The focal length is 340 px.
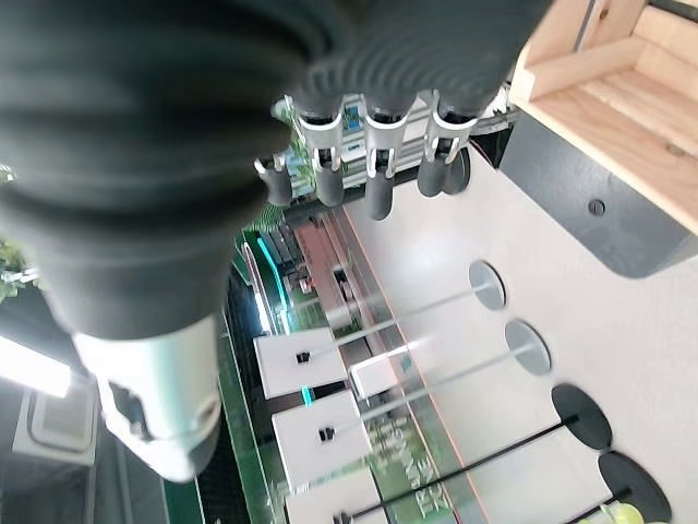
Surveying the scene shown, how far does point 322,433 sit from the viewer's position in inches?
56.62

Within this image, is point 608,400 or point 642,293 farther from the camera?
point 608,400

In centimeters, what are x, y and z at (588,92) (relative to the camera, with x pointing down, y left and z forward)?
(-19.7, -27.0, 36.8)

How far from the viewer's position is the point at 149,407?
8.7 cm

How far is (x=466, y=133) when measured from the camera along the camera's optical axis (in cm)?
12.6

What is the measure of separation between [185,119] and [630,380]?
1471 millimetres

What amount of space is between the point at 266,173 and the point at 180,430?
10.3cm

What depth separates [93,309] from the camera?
0.211 ft

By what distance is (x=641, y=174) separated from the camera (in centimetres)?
30.9

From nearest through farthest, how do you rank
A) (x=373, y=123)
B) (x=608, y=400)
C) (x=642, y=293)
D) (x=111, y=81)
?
(x=111, y=81) < (x=373, y=123) < (x=642, y=293) < (x=608, y=400)

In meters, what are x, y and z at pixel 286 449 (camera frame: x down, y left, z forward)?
(0.664, 0.183, 1.356)

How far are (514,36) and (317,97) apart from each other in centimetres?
4.3

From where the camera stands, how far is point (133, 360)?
0.243 feet

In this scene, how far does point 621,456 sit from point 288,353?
1318 millimetres

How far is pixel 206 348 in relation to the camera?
8.5 centimetres

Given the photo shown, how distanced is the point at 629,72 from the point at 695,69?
0.06 meters

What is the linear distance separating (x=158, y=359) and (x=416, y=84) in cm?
8.3

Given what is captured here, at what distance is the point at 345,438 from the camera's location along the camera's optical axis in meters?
1.47

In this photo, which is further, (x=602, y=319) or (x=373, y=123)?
(x=602, y=319)

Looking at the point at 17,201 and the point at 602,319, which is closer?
the point at 17,201

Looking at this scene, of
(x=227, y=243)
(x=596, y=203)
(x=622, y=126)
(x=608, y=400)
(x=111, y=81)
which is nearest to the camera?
(x=111, y=81)

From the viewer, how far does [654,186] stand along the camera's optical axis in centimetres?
29.9

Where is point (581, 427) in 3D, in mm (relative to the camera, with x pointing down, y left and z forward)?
(600, -1003, 1407)
